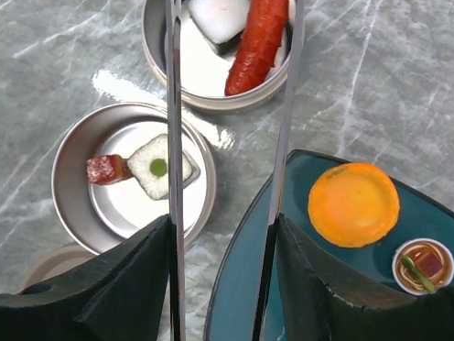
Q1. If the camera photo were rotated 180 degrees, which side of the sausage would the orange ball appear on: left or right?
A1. Left

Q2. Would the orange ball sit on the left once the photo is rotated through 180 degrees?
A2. Yes

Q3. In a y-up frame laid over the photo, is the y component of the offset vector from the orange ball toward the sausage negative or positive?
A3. Positive

